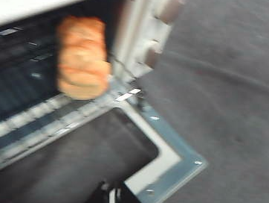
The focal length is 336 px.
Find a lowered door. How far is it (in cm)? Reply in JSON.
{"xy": [54, 191], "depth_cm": 38.7}
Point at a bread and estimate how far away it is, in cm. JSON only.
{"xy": [82, 56], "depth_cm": 36.1}
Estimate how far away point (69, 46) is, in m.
0.369
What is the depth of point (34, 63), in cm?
48.0
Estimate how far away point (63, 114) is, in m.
0.412
